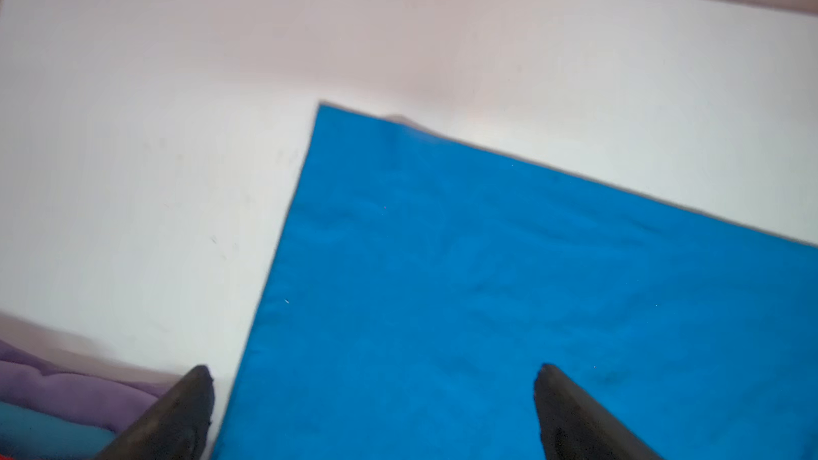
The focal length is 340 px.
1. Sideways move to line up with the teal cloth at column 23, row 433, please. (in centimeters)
21.6 centimeters to the left
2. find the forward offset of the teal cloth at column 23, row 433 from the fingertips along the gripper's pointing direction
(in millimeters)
roughly 68 millimeters
